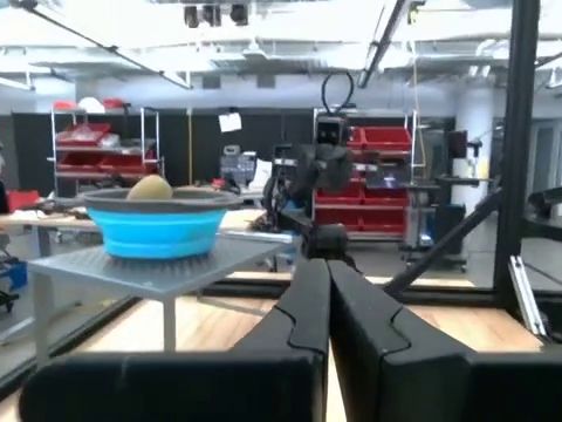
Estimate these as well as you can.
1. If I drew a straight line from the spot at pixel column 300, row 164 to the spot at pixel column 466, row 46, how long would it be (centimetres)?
Somewhere around 495.9 centimetres.
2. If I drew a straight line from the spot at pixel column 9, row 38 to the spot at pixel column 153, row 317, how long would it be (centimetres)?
Somewhere around 539.1 centimetres.
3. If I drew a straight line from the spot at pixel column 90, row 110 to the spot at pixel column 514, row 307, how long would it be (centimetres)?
Somewhere around 539.9 centimetres.
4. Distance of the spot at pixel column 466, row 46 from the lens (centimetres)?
Around 459.3 centimetres.
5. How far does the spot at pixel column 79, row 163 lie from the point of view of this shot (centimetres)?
Maybe 500.4 centimetres.
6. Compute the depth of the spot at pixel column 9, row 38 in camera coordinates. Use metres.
Around 4.587 metres.
